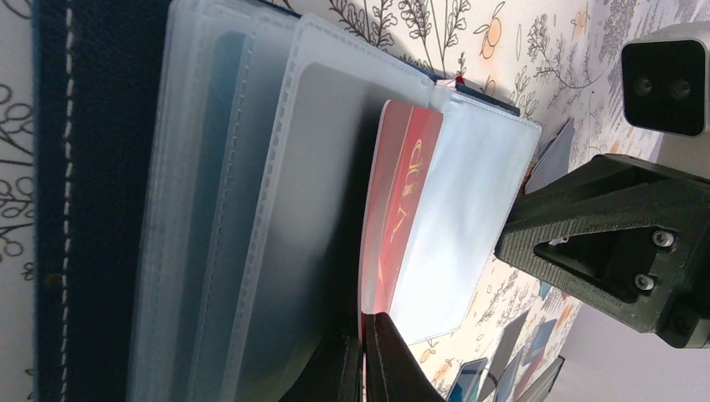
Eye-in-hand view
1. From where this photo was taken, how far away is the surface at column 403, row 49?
3.8 inches.
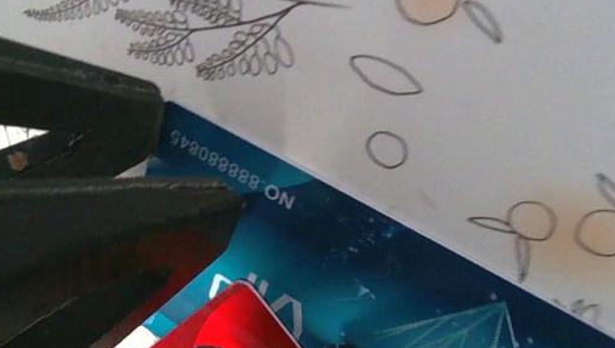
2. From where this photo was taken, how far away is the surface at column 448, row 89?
3.0 inches.
